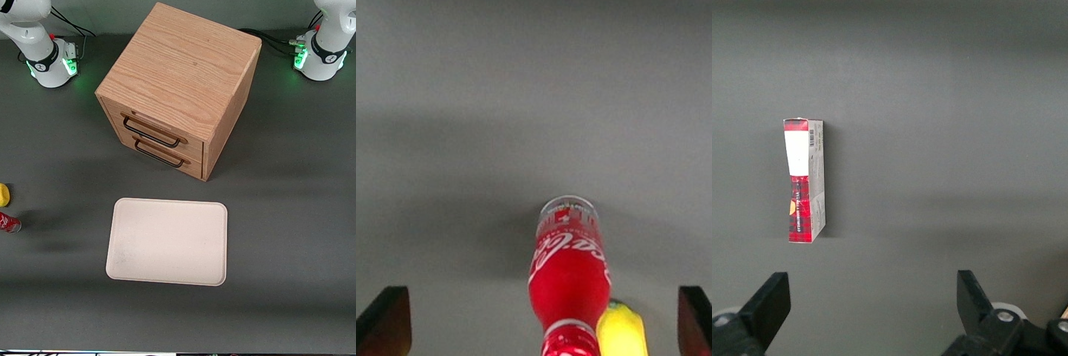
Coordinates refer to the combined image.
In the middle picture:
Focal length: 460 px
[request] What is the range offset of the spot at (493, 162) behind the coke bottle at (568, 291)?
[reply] 126 mm
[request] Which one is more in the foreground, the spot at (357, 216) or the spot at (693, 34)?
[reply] The spot at (693, 34)
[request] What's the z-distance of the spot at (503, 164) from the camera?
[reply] 365 mm
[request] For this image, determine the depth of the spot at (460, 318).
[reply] 404 mm
